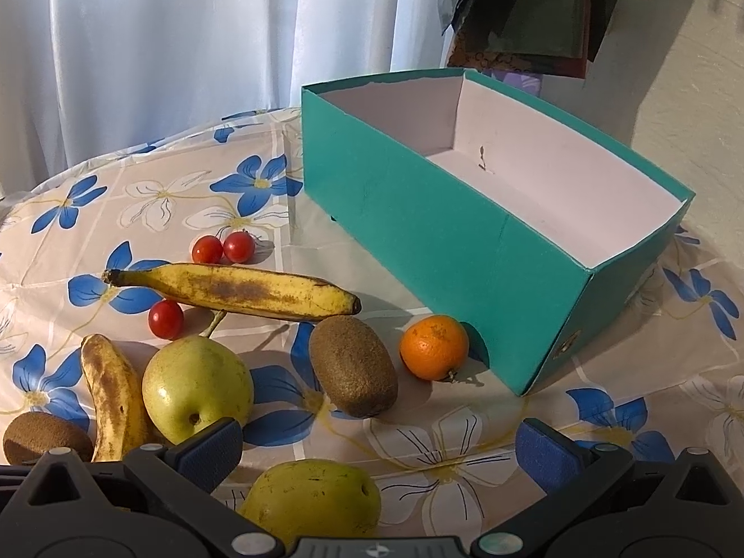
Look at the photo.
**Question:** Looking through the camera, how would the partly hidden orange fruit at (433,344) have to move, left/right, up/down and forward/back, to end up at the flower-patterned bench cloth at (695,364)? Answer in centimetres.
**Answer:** 24.2 cm right, 2.4 cm down, 4.3 cm forward

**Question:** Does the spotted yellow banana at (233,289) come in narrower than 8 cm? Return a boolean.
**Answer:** True

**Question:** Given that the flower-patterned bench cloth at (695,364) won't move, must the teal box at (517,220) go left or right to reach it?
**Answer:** Right

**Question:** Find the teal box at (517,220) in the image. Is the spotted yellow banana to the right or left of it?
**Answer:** Left

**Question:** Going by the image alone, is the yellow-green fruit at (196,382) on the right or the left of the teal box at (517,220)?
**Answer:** Left

